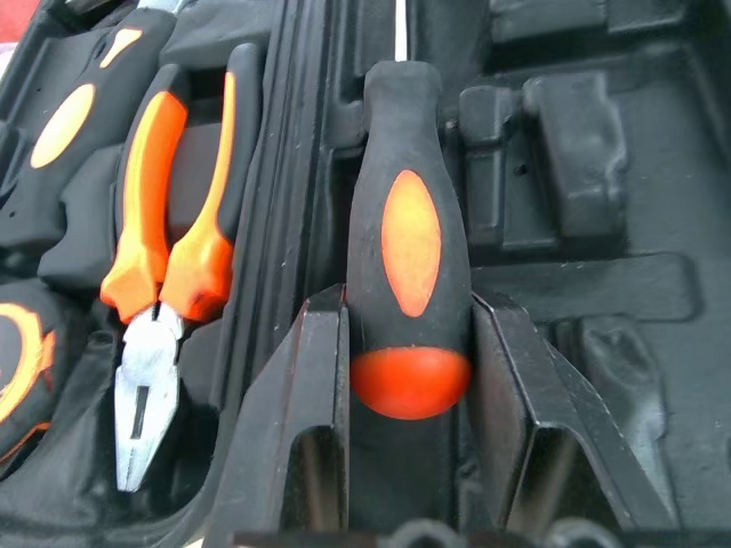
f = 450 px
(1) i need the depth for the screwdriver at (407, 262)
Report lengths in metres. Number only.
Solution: 0.084
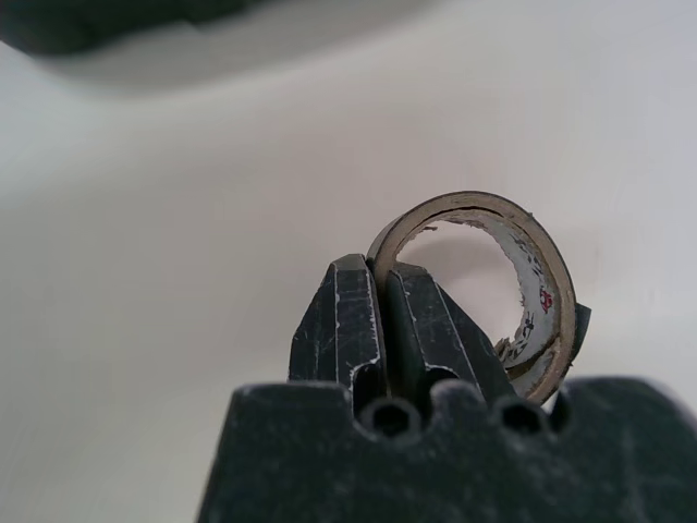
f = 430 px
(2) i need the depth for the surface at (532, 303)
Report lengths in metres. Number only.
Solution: 0.111
